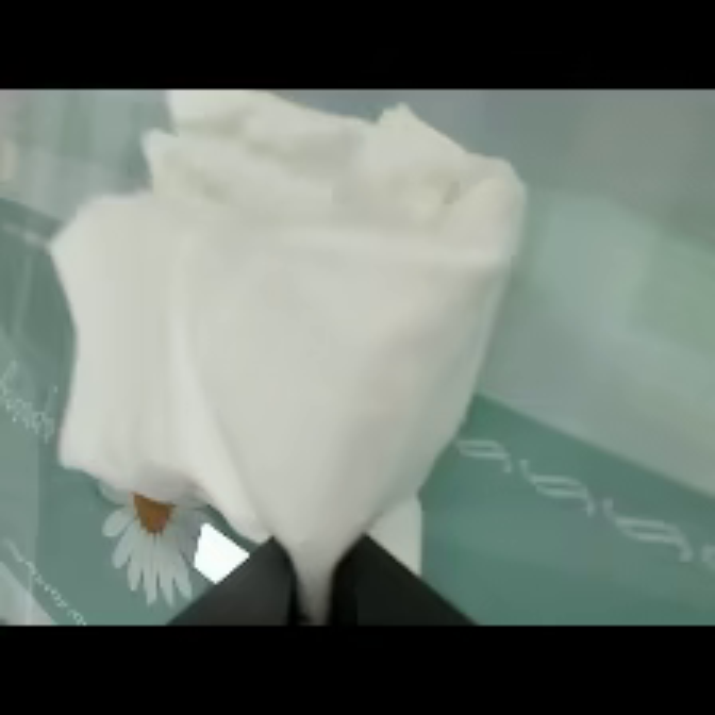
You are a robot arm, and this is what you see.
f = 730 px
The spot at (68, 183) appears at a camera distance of 48 cm.
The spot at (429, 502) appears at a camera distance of 31 cm.
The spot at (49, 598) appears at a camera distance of 51 cm.
